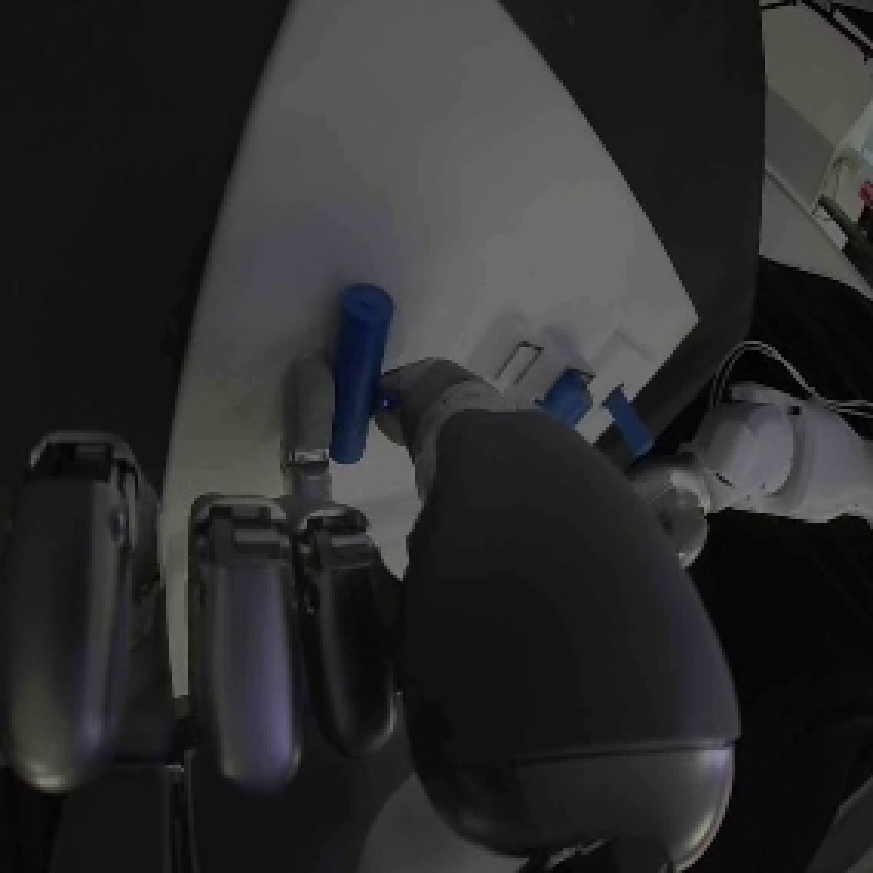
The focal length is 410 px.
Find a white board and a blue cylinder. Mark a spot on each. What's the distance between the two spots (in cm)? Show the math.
White board: at (404, 133), depth ≈ 8.7 cm
Blue cylinder: at (367, 315), depth ≈ 10.7 cm
Gap across the image ≈ 3.3 cm
Depth gap = 10.7 − 8.7 = 2.0 cm
Total distance = √(gap across the image² + depth gap²) = √(3.3² + 2.0²) = 3.9 cm
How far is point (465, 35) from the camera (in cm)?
7.6
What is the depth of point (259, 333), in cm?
10.5
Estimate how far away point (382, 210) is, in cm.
9.9
